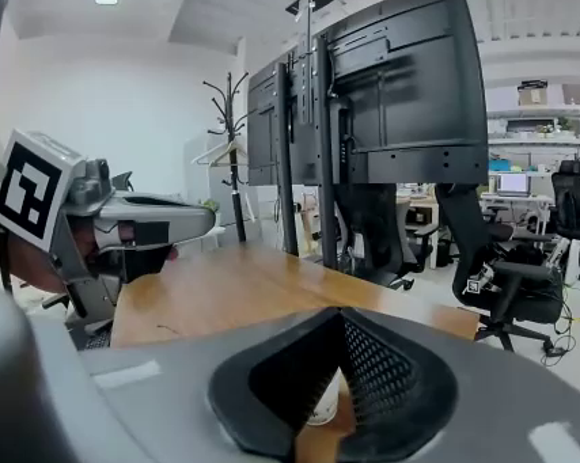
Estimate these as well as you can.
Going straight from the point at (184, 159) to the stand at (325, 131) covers 1868 mm.
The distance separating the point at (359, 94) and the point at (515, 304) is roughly 1053 mm.
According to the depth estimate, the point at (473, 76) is 282 mm from the camera.
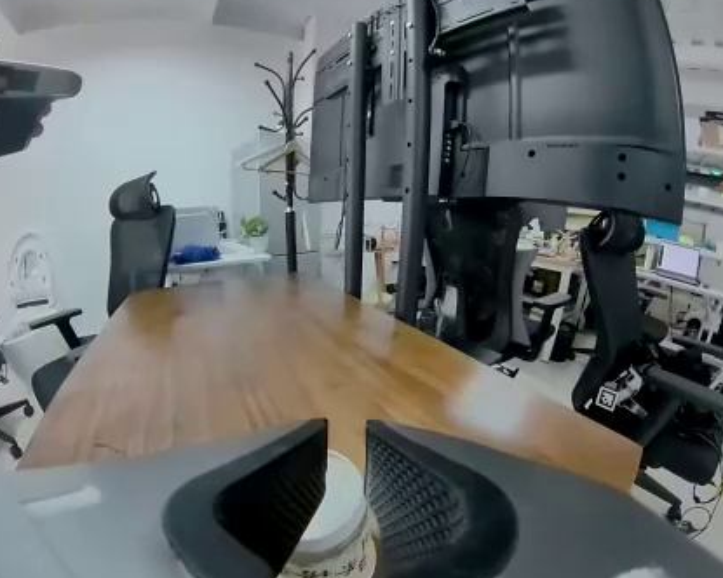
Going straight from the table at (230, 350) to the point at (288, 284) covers 416 mm.
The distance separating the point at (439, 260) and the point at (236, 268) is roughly 980 mm.
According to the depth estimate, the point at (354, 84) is 562 mm from the camera.
